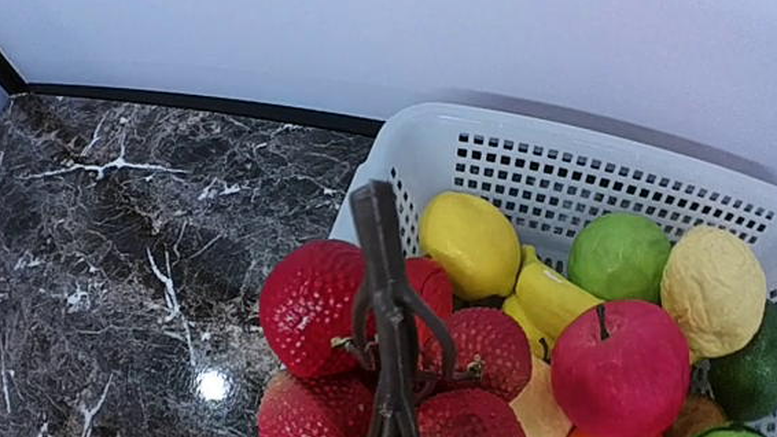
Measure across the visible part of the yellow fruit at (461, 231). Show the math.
Real size ≈ 8.7 cm
Endpoints: (435, 196), (510, 294)
Size in pixels = sqrt((510 - 435)^2 + (294 - 196)^2) = 123 px
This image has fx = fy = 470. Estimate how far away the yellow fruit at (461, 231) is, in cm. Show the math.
Depth = focal length * real size / size in pixels = 470 * 8.7 / 123 = 33.2 cm
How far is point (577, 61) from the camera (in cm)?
32.1
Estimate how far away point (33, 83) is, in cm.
61.0
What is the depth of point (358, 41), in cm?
37.9
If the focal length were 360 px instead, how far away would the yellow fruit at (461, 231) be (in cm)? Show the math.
Depth = focal length * real size / size in pixels = 360 * 8.7 / 123 = 25.5 cm
